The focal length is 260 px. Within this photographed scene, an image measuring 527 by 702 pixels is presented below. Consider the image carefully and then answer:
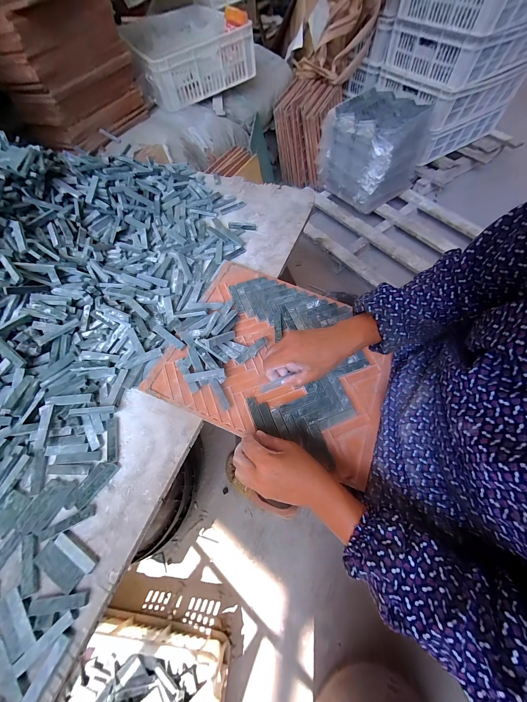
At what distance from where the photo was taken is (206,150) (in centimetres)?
96.3

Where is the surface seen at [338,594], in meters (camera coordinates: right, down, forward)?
(0.183, 0.597, 0.630)

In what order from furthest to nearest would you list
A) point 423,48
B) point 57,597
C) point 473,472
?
point 423,48 > point 57,597 > point 473,472

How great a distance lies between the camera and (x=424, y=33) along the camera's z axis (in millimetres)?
993

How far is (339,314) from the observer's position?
1.548 feet

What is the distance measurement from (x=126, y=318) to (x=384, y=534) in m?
0.475

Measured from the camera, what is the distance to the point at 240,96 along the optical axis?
3.679ft

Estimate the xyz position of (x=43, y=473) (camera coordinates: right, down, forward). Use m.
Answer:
(-0.304, 0.170, 0.357)

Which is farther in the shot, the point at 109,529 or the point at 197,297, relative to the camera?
the point at 197,297

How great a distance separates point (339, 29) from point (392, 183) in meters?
0.732

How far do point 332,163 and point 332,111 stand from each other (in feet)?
0.557

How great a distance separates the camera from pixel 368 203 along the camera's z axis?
3.661 ft

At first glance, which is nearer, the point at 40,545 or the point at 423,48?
the point at 40,545

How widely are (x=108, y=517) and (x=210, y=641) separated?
0.510 meters

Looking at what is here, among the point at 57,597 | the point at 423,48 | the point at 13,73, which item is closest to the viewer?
the point at 57,597

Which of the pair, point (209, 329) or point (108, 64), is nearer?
point (209, 329)

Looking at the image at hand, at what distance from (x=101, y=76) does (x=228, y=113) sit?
0.481m

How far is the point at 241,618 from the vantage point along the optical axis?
617 millimetres

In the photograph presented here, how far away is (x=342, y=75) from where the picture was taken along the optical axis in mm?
1283

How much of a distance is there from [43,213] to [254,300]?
45.1 cm

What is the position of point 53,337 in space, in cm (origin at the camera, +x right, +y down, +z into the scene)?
(-34.3, -2.2, 42.2)

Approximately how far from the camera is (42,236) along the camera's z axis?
0.479 m

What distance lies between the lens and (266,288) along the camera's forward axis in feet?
1.599
